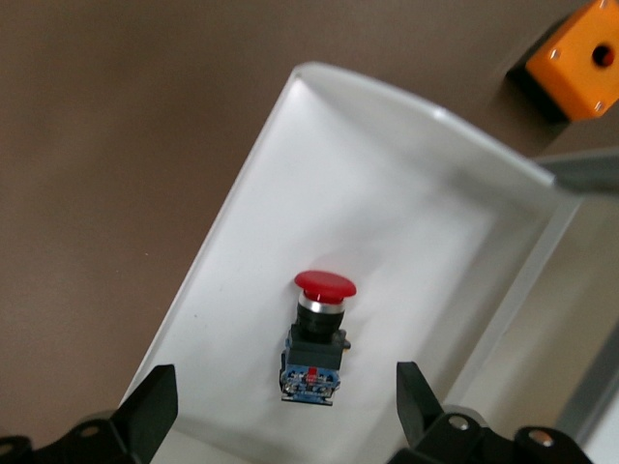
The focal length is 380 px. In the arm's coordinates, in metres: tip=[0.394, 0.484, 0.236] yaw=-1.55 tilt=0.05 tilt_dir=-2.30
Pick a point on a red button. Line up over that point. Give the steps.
Red button: pixel (317, 332)
Going straight down, the gripper lands at: (289, 303)
Error right in the picture ≈ 0.018 m
Error up in the picture ≈ -0.012 m
Picture right, in the arm's axes = (cos(yaw), sin(yaw)) = (cos(-1.55), sin(-1.55)) = (0.021, -1.000)
Picture up, in the arm's axes = (-sin(yaw), cos(yaw)) = (1.000, 0.021)
Move = error right × picture right + error up × picture up = 0.018 × (0.021, -1.000) + (-0.012) × (1.000, 0.021) = (-0.012, -0.018) m
New position = tip + move = (0.394, 0.484) + (-0.012, -0.018) = (0.382, 0.466) m
Length of the move = √((-0.012)² + (-0.018)²) = 0.022 m
Already lined up (within 0.02 m)? 0.022 ≥ 0.02, so no
